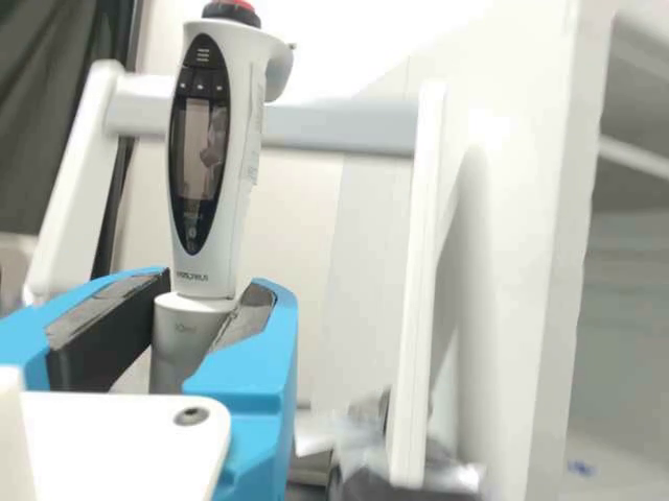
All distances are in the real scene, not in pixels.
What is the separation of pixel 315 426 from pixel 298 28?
1083mm

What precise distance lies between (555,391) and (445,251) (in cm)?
14.0

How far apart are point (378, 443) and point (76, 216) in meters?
0.28

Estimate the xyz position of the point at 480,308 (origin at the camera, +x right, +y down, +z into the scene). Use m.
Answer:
(0.108, 0.044, 0.348)

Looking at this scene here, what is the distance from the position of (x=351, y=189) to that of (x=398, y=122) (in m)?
0.24

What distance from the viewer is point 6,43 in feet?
3.12

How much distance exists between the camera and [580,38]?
0.31m

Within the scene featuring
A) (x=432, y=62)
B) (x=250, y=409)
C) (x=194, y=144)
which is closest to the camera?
(x=250, y=409)

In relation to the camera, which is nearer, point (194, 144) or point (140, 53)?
point (194, 144)

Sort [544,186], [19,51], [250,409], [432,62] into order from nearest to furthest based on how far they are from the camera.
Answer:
1. [250,409]
2. [544,186]
3. [432,62]
4. [19,51]

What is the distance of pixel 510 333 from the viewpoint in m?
0.32

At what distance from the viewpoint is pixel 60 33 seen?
1.07 meters

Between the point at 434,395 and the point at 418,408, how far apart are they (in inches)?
3.91

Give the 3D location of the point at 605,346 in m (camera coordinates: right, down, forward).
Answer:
(0.322, 0.116, 0.556)

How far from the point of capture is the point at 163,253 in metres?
1.16

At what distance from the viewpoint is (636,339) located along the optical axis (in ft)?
1.73

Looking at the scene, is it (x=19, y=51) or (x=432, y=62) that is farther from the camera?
(x=19, y=51)

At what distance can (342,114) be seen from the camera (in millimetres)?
359

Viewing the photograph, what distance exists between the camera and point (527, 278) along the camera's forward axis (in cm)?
31.2

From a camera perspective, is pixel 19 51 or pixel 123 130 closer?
pixel 123 130

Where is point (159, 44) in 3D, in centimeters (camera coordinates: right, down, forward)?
(-47.8, -55.1, 122.8)

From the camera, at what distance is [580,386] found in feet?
1.87

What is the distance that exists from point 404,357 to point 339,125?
0.602 ft
